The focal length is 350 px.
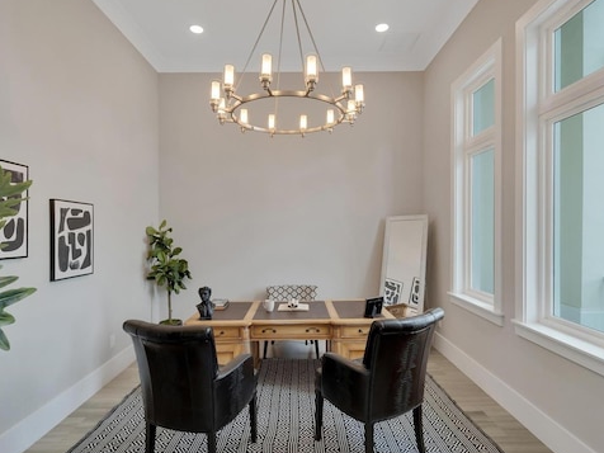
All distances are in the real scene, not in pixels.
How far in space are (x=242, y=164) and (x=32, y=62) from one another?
100.0 inches

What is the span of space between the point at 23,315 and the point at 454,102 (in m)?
4.25

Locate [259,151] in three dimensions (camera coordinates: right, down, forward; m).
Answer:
(-0.57, -1.00, 4.72)

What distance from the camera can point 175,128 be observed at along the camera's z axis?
4.71m

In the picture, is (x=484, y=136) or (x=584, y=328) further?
(x=484, y=136)

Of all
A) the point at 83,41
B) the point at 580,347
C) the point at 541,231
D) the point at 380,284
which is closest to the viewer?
the point at 580,347

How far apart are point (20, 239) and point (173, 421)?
1549mm

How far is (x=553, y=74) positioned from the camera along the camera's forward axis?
248cm

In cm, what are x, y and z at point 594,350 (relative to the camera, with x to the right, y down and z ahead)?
(165, 70, 196)

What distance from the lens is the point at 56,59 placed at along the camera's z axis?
2.67 metres

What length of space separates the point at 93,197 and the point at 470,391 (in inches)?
149

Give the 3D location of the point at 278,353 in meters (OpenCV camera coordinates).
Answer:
(-0.28, 1.51, 4.13)

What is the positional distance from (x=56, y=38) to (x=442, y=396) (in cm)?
422

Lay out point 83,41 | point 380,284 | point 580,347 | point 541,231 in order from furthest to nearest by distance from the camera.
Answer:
point 380,284
point 83,41
point 541,231
point 580,347

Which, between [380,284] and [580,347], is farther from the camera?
[380,284]

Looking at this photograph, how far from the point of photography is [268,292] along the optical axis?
453cm

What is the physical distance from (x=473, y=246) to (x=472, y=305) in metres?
0.73

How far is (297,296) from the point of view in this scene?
451 cm

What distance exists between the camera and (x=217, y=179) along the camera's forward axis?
4.73m

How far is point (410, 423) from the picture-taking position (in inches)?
102

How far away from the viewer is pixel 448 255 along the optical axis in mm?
3938

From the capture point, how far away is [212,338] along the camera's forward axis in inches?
69.9
